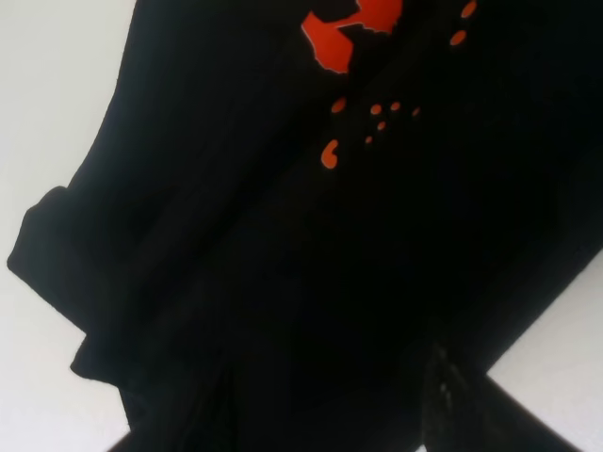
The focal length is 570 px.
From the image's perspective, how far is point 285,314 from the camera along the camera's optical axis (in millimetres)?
181

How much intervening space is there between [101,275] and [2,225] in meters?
0.060

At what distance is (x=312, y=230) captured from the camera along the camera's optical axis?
0.178m

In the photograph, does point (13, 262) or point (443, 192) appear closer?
point (443, 192)

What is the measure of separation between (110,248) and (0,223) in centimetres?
6.2

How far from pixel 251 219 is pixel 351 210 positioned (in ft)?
0.110

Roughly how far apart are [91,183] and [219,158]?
5.3 centimetres

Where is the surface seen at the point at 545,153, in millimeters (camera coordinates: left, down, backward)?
(-66, -21, -158)

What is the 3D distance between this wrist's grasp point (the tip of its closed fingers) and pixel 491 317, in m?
0.064

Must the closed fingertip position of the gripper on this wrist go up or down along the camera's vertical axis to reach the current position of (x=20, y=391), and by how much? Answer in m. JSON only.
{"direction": "down", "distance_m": 0.033}

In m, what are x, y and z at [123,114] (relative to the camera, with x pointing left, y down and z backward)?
(0.064, -0.041, -0.202)

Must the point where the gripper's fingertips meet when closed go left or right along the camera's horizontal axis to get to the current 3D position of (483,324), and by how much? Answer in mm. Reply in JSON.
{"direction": "right", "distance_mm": 47}

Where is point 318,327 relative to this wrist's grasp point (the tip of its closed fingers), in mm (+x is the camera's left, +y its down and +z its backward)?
(0, 0, -54)

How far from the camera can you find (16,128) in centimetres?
23.3

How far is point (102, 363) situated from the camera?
0.681 ft

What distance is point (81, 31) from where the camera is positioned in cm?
22.3

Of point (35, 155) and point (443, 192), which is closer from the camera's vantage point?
point (443, 192)

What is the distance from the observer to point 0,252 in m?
0.232

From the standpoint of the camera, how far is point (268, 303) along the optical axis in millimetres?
182

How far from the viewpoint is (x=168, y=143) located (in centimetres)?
19.7

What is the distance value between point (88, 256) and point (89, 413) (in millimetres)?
59

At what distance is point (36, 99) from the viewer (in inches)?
9.05

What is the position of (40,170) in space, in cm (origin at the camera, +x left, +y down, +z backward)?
(10.5, -2.3, -22.7)

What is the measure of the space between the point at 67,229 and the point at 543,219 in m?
0.162
